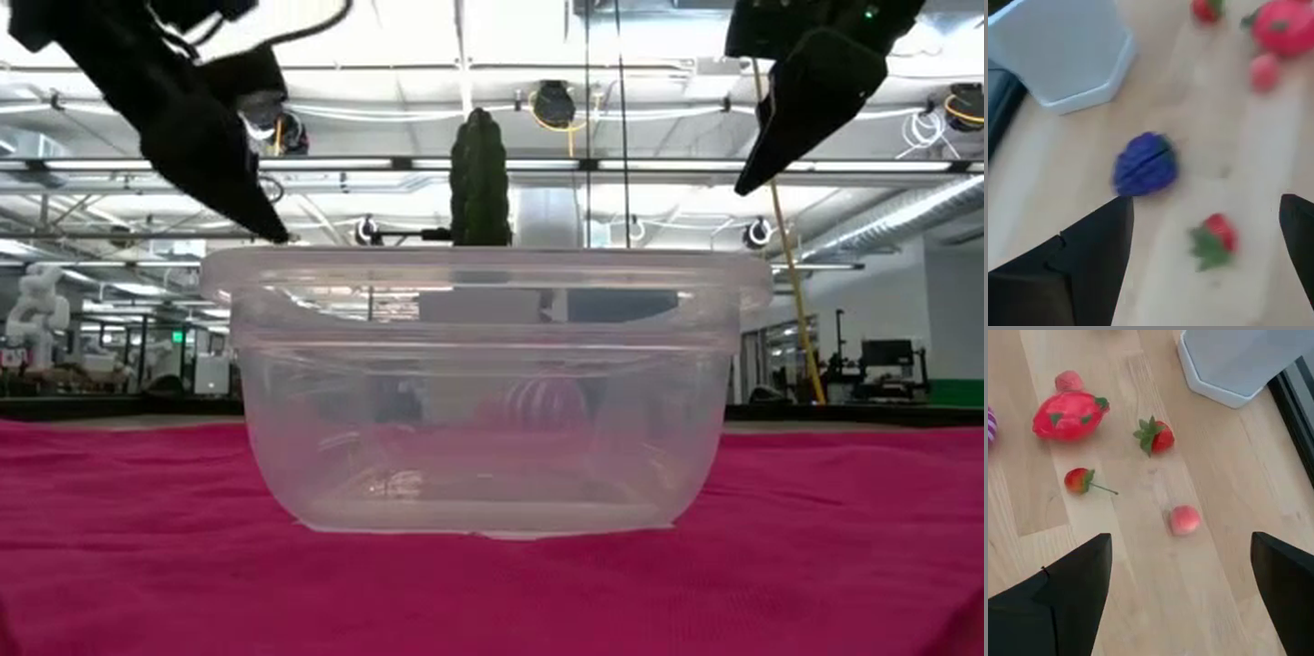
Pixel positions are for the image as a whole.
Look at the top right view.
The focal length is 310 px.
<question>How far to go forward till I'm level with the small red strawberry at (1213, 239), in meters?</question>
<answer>about 0.091 meters</answer>
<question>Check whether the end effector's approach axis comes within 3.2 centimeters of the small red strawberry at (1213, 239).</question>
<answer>no</answer>
